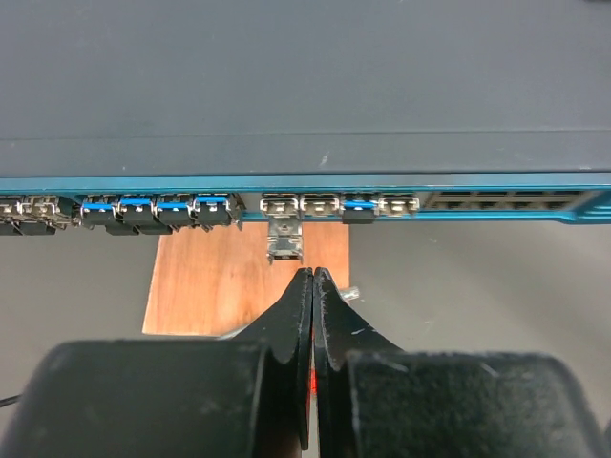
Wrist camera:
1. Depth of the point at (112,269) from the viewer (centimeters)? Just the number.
43.8
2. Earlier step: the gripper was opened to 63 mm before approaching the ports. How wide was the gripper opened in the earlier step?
63 mm.
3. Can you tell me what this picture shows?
A dark gripper points toward the edge of a grey device with a row of metal ports and plug-in modules, one of which sticks out above a wooden board.
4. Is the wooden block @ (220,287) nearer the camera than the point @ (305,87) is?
No
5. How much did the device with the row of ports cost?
Can't tell from the photo.
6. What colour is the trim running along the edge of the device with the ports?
The trim is blue.
